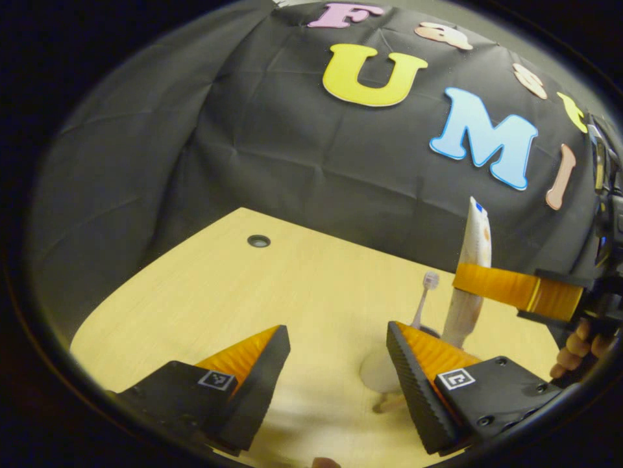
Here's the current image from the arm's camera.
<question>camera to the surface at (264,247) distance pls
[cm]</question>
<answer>45.8 centimetres</answer>
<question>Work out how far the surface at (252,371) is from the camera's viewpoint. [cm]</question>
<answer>8.4 centimetres</answer>
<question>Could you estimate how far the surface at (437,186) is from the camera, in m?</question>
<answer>0.564 metres</answer>
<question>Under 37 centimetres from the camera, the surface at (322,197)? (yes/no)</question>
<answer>No</answer>
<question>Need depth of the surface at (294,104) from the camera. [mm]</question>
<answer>567 millimetres</answer>
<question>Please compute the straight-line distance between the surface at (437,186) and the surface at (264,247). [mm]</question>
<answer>557 millimetres</answer>
